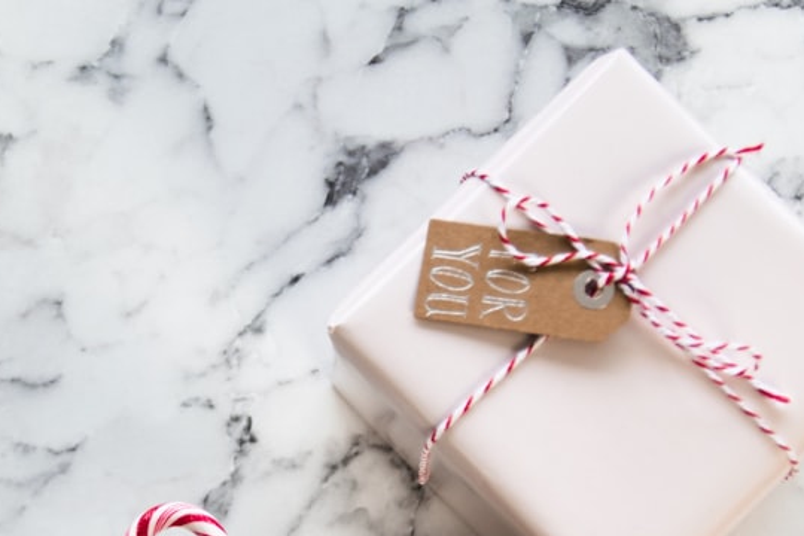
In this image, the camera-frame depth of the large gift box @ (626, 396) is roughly 42cm.
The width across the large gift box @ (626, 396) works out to 10cm.
